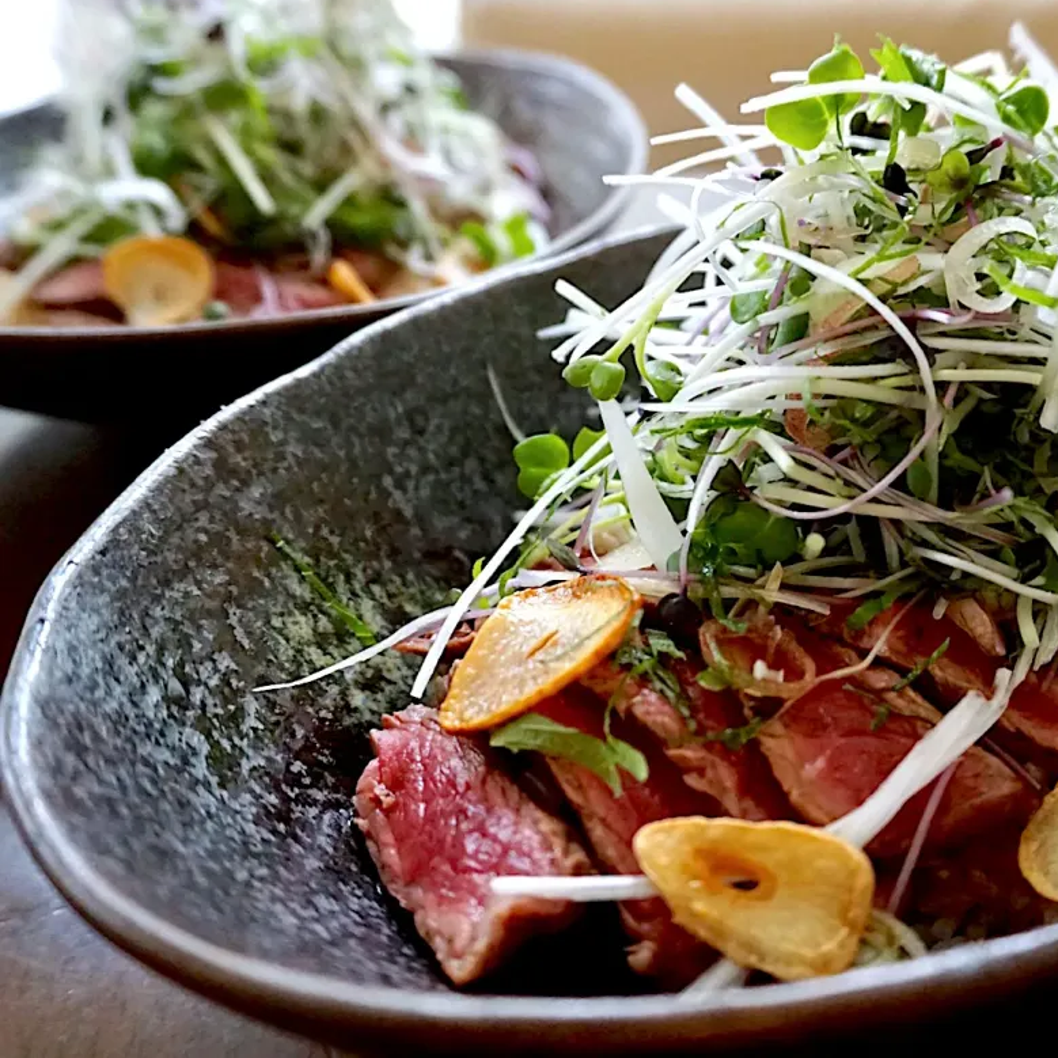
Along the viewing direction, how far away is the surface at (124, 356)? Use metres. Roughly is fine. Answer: I'd say 0.28 m.
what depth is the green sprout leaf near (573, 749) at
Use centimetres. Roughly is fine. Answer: About 21 cm.
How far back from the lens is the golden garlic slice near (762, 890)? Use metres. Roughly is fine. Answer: I'd say 0.19 m.
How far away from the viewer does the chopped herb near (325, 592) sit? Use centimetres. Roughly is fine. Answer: Roughly 23 cm.
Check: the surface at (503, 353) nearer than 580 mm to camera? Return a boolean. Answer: true
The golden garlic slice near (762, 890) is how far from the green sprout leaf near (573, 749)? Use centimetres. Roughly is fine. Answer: Roughly 3 cm in a straight line.
